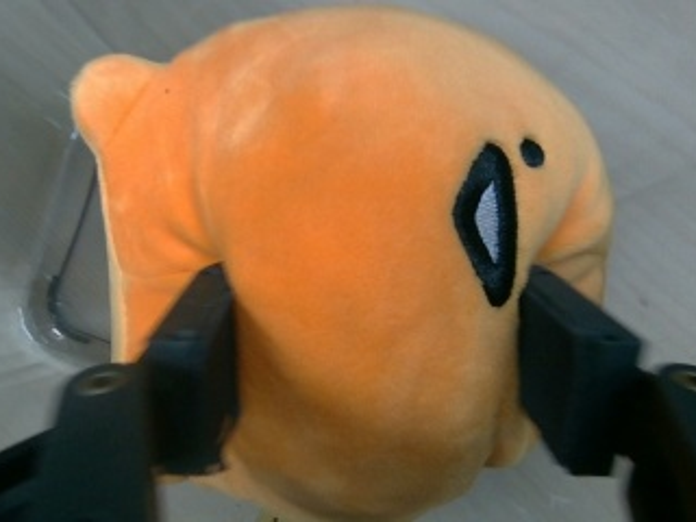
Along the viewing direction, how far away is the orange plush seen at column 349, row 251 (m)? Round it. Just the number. 0.08
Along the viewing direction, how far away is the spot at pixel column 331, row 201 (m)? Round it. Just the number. 0.08
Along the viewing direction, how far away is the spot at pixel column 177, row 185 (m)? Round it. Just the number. 0.09
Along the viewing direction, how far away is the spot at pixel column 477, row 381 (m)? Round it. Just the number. 0.08
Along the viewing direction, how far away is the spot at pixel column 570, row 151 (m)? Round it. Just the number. 0.09
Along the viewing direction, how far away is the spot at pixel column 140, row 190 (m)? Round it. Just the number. 0.09
